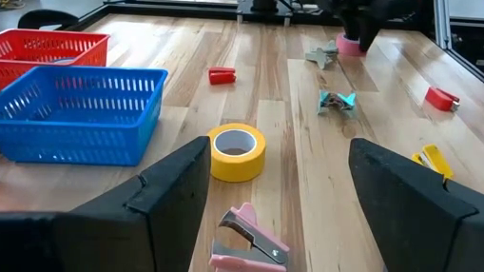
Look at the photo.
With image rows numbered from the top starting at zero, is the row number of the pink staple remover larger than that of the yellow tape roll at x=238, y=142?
Yes
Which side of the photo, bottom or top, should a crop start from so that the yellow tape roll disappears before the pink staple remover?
Top
